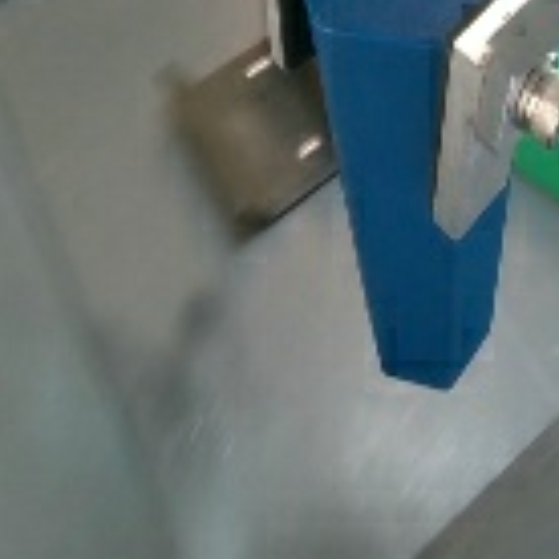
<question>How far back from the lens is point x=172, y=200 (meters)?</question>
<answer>0.495m</answer>
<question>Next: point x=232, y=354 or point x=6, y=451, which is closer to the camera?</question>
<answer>Point x=6, y=451</answer>
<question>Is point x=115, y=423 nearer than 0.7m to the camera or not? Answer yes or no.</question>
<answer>Yes</answer>
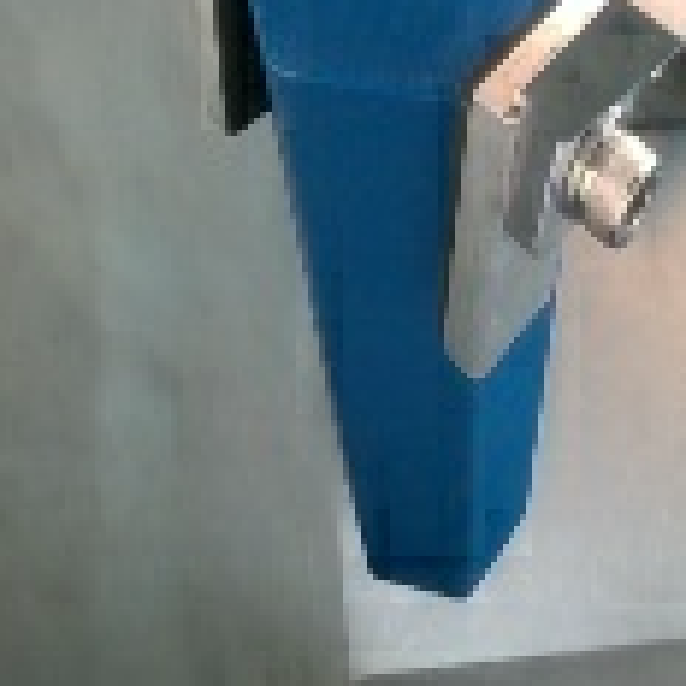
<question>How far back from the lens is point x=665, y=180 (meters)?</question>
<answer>0.476m</answer>
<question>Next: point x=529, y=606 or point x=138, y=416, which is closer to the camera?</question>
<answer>Point x=138, y=416</answer>
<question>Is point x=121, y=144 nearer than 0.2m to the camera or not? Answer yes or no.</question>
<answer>No</answer>
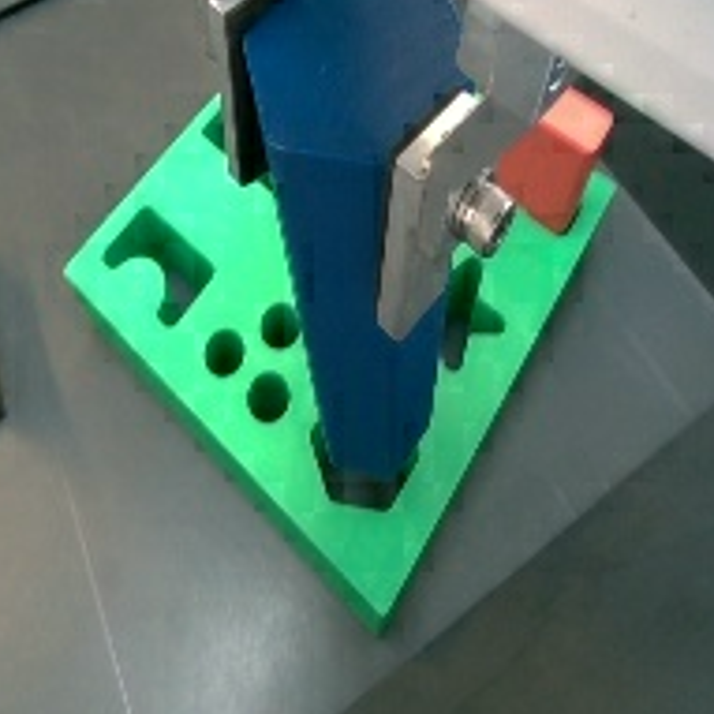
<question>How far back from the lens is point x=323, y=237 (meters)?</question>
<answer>0.131m</answer>
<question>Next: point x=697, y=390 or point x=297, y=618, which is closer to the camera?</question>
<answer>Point x=297, y=618</answer>
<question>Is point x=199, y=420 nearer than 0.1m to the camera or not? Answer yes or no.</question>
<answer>No</answer>
